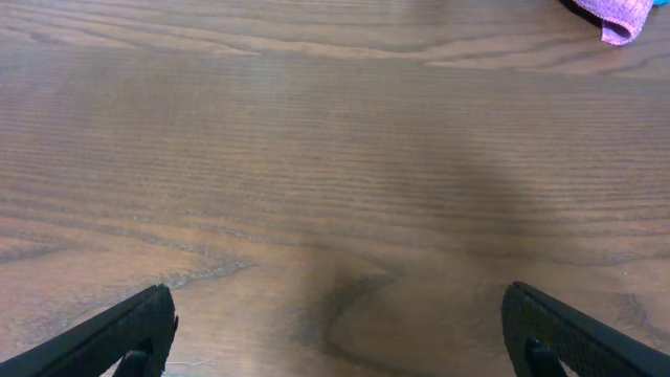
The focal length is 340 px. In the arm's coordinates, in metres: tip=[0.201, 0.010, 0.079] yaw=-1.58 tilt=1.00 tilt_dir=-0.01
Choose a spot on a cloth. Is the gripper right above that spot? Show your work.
Cloth: pixel (629, 17)
Going straight down, the gripper lands at: (331, 352)
Offset right in the image ≈ 0.249 m
Offset up in the image ≈ 0.252 m
Image right, in the arm's axes = (cos(yaw), sin(yaw)) = (cos(-1.58), sin(-1.58)) = (-0.009, -1.000)
Image up, in the arm's axes = (-sin(yaw), cos(yaw)) = (1.000, -0.009)
Move = offset right × image right + offset up × image up = 0.249 × (-0.009, -1.000) + 0.252 × (1.000, -0.009) = (0.250, -0.251) m
Goal = tip + move = (0.201, 0.010) + (0.250, -0.251) = (0.451, -0.241) m
Length of the move = √(0.250² + (-0.251)²) = 0.354 m
Lined up (within 0.02 m)? 0.354 ≥ 0.02, so no
